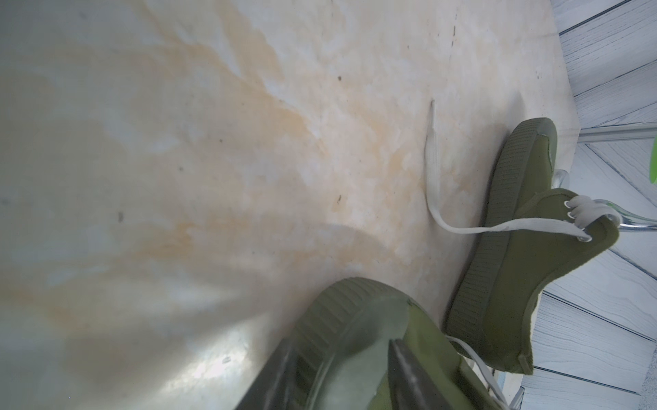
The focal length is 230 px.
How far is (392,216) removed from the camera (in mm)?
156

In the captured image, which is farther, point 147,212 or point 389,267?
point 389,267

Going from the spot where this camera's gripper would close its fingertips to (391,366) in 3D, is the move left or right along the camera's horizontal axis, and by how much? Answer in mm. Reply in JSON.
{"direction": "right", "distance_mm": 21}

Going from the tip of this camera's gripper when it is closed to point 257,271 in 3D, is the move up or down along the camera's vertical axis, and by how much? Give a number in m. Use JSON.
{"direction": "up", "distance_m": 0.028}

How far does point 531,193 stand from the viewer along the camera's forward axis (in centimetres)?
22.1

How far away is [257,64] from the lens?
8.8cm

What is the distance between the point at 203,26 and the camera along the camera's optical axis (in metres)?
0.076

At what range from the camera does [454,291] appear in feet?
0.795

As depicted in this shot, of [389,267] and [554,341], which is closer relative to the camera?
[389,267]

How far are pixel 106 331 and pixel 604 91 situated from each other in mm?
795

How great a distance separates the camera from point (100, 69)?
6.3 cm

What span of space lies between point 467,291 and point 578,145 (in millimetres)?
738

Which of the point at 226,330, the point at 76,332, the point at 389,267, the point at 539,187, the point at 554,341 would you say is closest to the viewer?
the point at 76,332

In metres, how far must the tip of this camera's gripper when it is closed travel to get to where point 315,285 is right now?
0.034

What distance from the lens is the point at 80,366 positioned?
0.228ft

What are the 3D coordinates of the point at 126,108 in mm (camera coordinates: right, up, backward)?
(-62, 30, -68)

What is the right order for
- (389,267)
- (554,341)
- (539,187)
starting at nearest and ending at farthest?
(389,267), (539,187), (554,341)

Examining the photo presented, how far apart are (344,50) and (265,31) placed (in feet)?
0.133

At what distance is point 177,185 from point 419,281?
0.179 meters

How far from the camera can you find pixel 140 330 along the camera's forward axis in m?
0.078

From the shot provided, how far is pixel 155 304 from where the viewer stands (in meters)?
0.079

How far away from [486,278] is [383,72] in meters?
0.197

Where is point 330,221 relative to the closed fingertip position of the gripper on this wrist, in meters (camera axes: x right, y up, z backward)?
(-0.003, 0.048, -0.028)

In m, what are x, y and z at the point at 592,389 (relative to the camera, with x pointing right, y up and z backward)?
(0.711, -0.447, -0.632)

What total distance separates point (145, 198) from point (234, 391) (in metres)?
0.085

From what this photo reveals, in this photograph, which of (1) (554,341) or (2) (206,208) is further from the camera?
(1) (554,341)

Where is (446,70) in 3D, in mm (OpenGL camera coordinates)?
(82, 101, -170)
